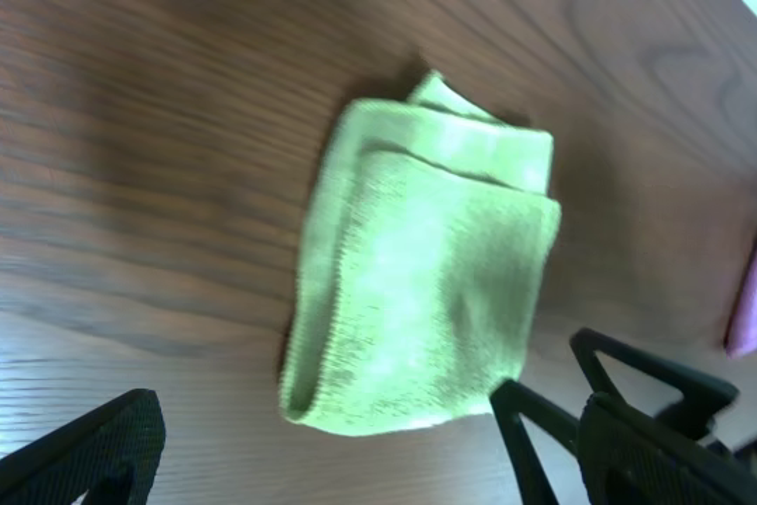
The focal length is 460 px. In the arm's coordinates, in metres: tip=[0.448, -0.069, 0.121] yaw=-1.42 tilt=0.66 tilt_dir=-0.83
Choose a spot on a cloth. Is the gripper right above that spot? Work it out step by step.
Cloth: at (432, 226)
Spot straight below the gripper: (205, 299)
Error right in the image ≈ 0.118 m
Error up in the image ≈ 0.032 m
Image right, in the arm's axes = (cos(yaw), sin(yaw)) = (cos(-1.42), sin(-1.42)) = (0.150, -0.989)
Image up, in the arm's axes = (-sin(yaw), cos(yaw)) = (0.989, 0.150)
Move = error right * image right + error up * image up = 0.118 * (0.150, -0.989) + 0.032 * (0.989, 0.150) = (0.049, -0.112) m
Goal = tip + move = (0.448, -0.069) + (0.049, -0.112) = (0.497, -0.181) m
Length of the move = sqrt(0.049^2 + (-0.112)^2) = 0.122 m
Lined up (within 0.02 m)? 0.122 >= 0.02, so no
